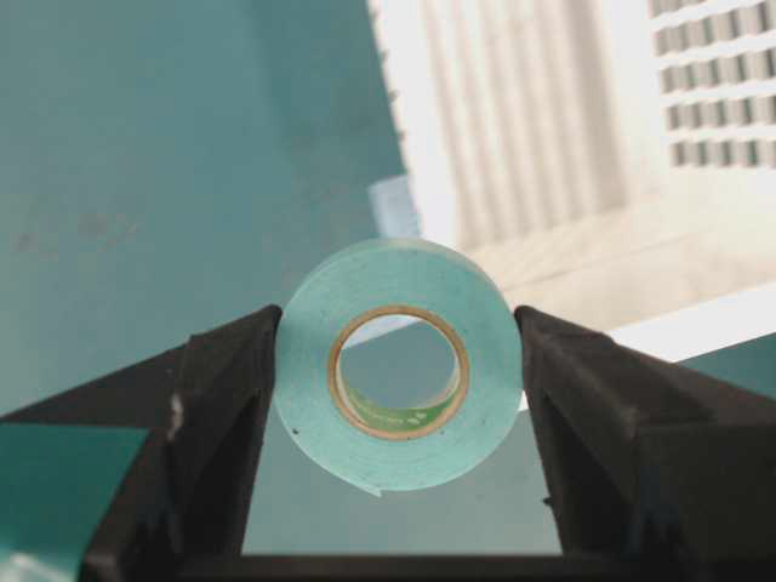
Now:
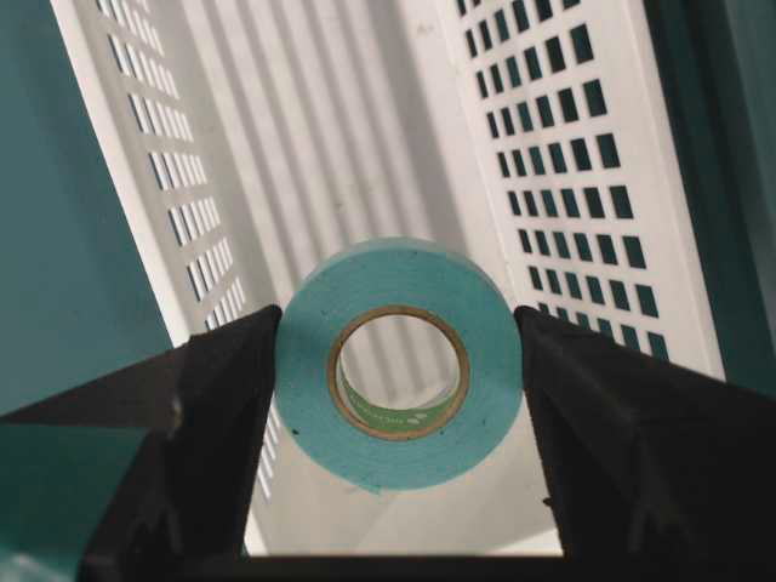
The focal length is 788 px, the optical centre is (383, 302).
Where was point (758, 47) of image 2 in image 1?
out of view
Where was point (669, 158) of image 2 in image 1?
out of view
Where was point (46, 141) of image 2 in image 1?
out of view
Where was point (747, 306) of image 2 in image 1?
out of view
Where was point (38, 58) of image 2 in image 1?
out of view
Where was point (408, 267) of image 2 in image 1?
moved
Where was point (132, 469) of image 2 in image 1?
on the gripper
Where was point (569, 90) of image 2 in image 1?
out of view
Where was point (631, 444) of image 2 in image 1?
on the gripper
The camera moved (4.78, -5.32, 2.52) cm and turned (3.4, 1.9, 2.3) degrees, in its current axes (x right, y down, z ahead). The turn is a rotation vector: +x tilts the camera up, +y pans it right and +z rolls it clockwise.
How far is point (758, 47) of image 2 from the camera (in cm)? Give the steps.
In image 1: out of view, so can't triangulate
Depth by eye ≈ 32.8 cm
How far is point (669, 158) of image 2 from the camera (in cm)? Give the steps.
In image 1: out of view, so can't triangulate
Depth by eye ≈ 21.5 cm
